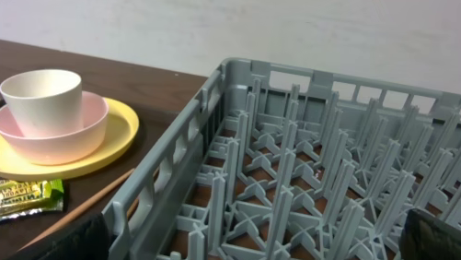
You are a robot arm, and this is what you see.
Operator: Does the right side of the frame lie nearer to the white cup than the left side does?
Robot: no
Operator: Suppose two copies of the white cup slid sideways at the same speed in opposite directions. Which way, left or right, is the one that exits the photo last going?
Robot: right
